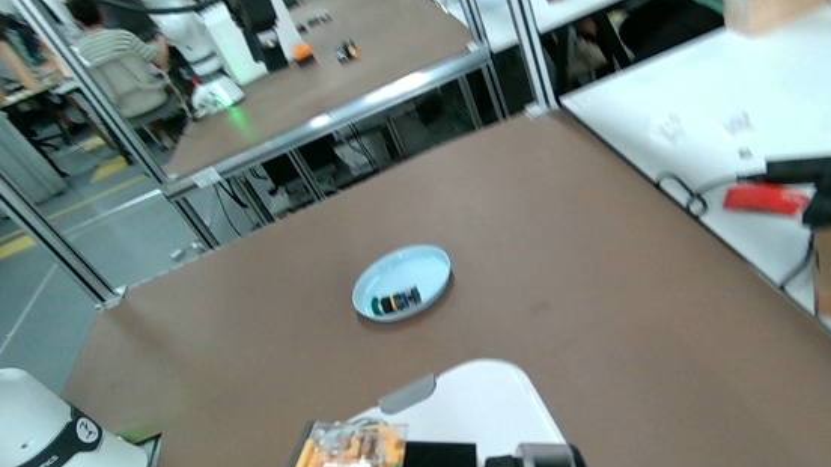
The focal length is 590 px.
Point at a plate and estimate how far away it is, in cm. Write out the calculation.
Pixel: (410, 274)
Endpoints: (356, 307), (449, 260)
Size in the image = sqrt((449 - 356)**2 + (307 - 260)**2) = 104 px
Real size ~ 18.3 cm
Depth = focal length * real size / size in the image = 590 * 18.3 / 104 = 103.8 cm
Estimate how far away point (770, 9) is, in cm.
137.5
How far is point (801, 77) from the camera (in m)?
1.182
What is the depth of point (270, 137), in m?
1.968
